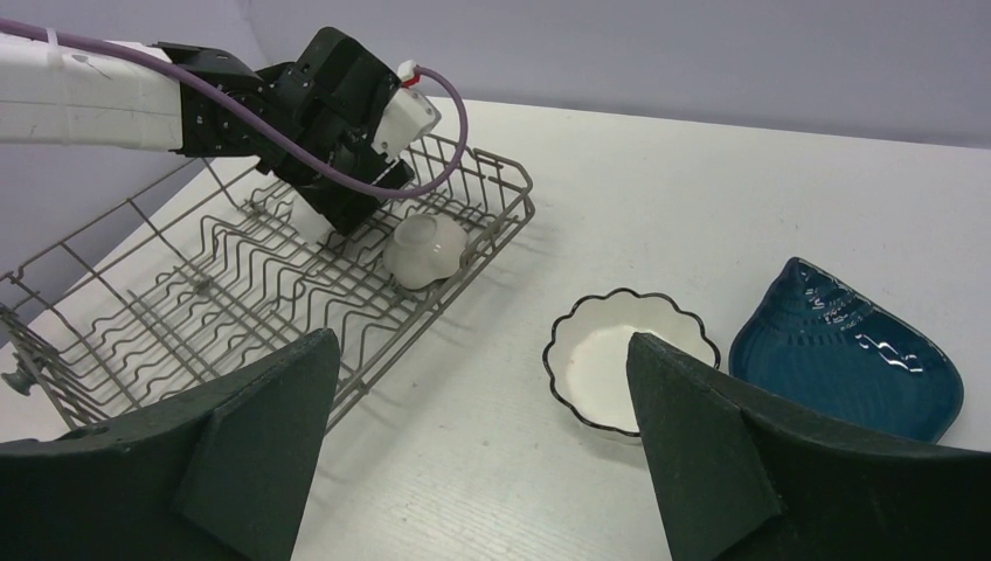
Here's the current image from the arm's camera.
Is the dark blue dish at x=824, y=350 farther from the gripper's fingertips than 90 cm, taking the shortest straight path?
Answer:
No
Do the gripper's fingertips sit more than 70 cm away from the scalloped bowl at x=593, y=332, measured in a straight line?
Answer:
No
